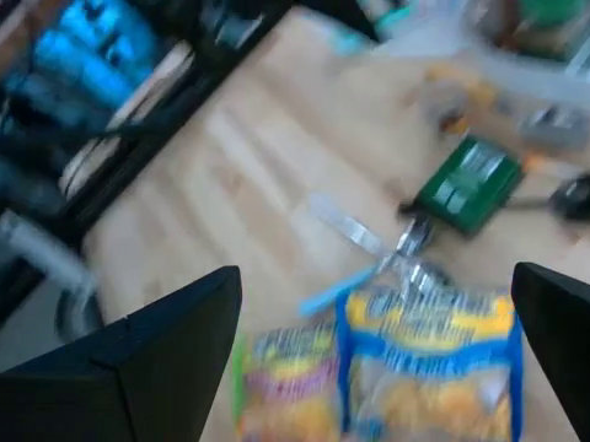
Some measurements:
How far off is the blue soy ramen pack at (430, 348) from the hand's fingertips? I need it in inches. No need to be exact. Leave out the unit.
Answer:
8
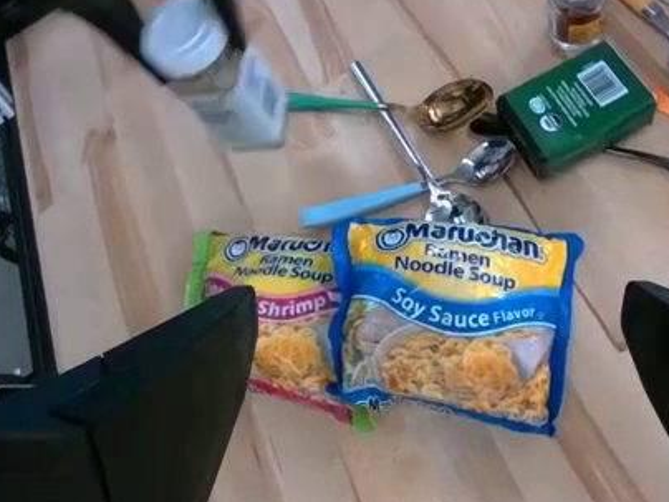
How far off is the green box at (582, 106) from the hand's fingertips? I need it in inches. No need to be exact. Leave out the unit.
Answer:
10
